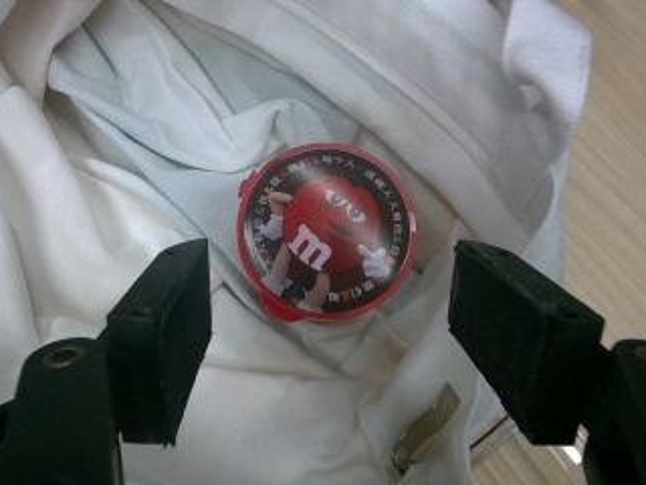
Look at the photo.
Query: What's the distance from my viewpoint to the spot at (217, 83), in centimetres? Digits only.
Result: 24.2
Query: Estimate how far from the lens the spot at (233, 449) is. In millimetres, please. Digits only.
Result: 163
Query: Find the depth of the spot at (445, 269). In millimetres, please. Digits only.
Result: 213
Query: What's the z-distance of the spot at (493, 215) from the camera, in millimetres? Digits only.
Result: 163
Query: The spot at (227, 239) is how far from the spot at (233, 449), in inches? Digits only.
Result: 3.8
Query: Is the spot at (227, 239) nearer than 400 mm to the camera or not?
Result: Yes.
